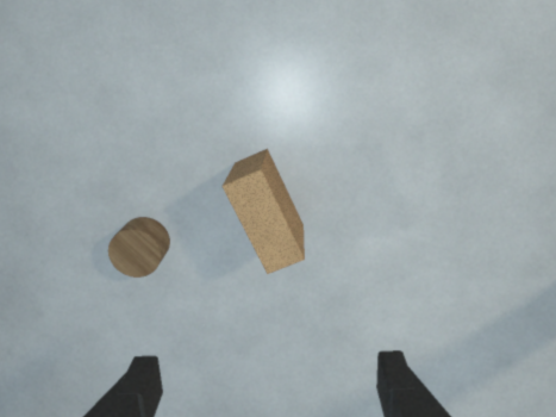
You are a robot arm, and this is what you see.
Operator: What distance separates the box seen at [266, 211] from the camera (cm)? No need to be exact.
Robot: 33 cm
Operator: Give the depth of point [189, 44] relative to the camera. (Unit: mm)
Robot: 356 mm
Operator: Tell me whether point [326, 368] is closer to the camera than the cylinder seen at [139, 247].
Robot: no
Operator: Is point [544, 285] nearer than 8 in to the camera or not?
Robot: no
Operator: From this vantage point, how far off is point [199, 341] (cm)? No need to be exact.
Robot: 46 cm
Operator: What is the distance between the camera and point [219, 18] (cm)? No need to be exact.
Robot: 35 cm
